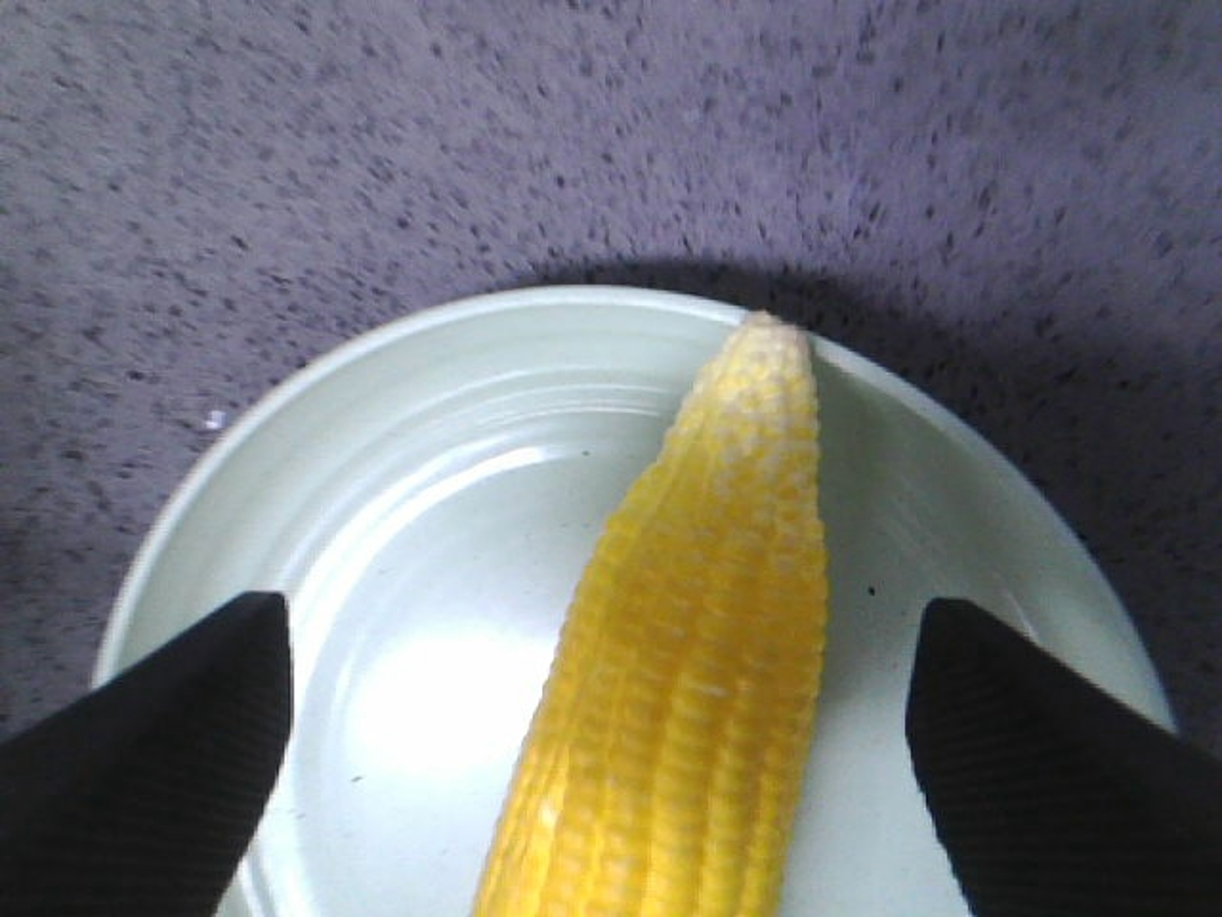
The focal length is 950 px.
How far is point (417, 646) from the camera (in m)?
0.190
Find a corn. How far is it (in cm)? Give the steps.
Location: (655, 788)
Edges: (573, 603), (820, 662)
Size in pixels = sqrt((820 - 573)^2 + (662 - 603)^2) = 254 px
Real size ≈ 3.9 cm
Depth = focal length * real size / size in pixels = 950 * 3.9 / 254 = 14.6 cm
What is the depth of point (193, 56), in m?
0.210
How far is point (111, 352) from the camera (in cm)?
21.5
